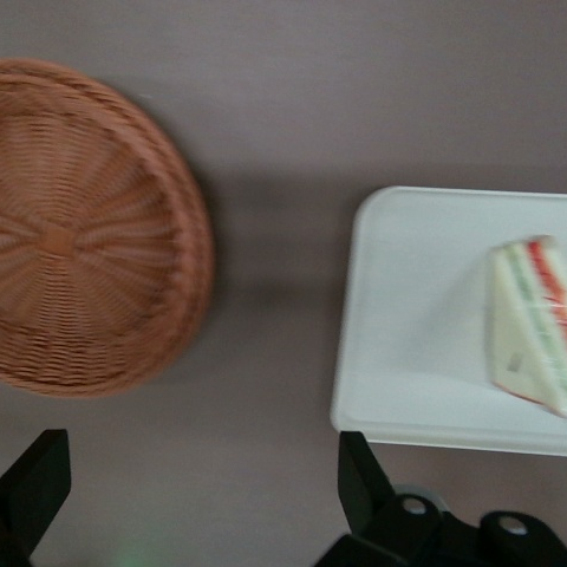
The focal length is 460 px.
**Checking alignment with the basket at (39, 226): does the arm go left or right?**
Left.

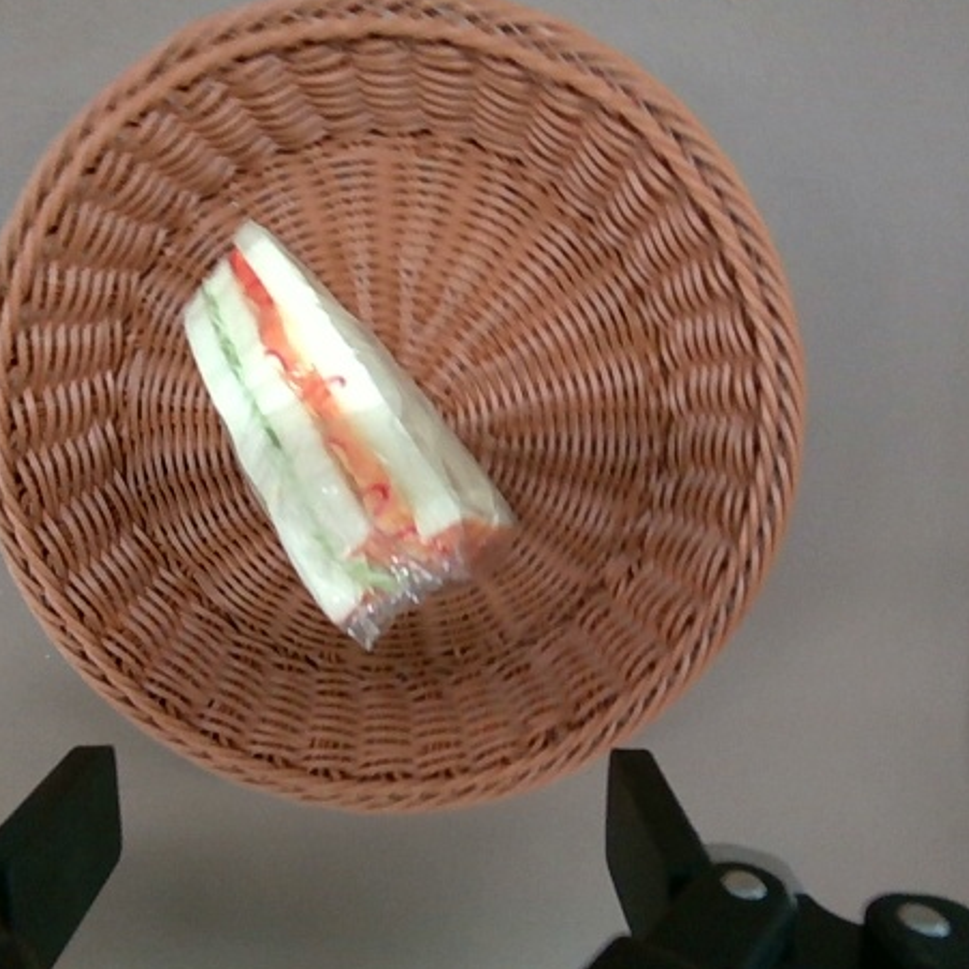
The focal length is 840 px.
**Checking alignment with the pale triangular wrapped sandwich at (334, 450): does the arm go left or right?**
Left.

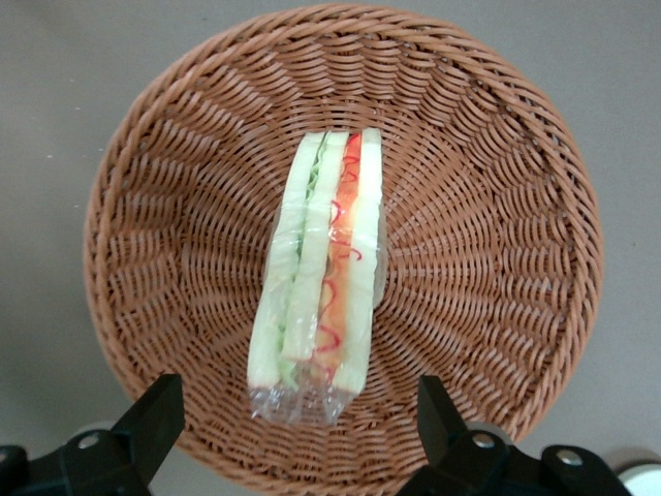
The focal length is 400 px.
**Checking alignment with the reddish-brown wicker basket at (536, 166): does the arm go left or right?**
Right.

